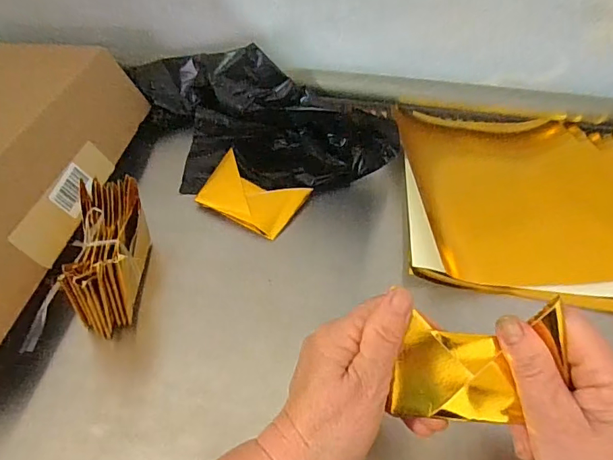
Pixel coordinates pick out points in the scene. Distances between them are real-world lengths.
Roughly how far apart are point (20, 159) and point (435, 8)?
0.482 meters

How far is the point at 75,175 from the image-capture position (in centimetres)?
41.6

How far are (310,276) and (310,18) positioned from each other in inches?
13.34

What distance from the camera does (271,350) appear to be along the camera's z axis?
0.362 metres

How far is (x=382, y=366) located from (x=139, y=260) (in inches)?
9.28

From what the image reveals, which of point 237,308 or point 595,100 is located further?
point 595,100

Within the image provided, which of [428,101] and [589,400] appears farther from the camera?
[428,101]

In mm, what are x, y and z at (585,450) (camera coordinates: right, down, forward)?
(136, 108, 235)

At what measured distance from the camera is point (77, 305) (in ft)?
1.106

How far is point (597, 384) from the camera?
24.9 cm

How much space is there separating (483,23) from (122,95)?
430mm

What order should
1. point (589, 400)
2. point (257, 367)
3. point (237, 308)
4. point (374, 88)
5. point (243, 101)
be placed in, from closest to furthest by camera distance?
1. point (589, 400)
2. point (257, 367)
3. point (237, 308)
4. point (243, 101)
5. point (374, 88)

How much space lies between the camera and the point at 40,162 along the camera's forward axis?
38.8cm

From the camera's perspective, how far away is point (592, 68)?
572mm

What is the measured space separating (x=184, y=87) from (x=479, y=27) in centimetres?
36.1

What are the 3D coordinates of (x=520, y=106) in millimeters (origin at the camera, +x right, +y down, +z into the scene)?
(252, -145, 564)

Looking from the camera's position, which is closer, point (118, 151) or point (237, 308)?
point (237, 308)

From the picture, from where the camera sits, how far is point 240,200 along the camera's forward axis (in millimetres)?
461

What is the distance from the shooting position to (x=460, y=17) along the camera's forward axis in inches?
22.37

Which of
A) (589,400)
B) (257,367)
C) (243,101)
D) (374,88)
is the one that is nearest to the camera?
(589,400)

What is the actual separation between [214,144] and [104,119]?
0.121 meters

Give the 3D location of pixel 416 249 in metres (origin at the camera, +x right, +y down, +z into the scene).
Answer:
(0.097, 0.017, 0.420)

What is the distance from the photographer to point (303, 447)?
24.7cm
